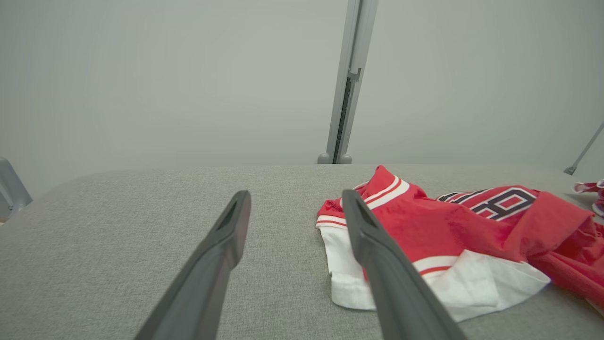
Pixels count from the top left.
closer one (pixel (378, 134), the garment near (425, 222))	garment near (425, 222)
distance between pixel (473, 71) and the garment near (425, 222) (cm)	72
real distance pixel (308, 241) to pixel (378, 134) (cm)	60
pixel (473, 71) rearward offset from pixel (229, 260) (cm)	60
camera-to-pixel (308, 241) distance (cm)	26
